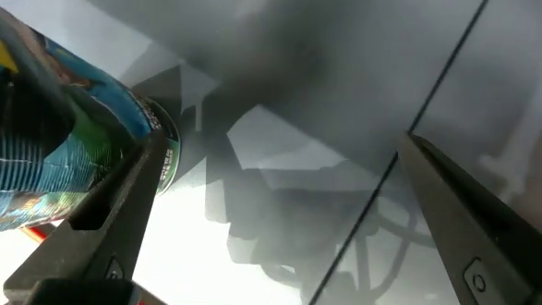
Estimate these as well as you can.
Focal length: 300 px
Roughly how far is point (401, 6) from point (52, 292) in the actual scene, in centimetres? Approximately 24 cm.
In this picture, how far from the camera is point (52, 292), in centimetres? Looks like 6 cm.
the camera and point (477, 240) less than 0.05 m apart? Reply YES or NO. NO
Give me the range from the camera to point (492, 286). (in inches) It's roughly 3 in from the lens.
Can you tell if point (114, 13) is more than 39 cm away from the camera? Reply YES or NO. NO
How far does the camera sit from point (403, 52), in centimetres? Roughly 21 cm from the viewpoint.
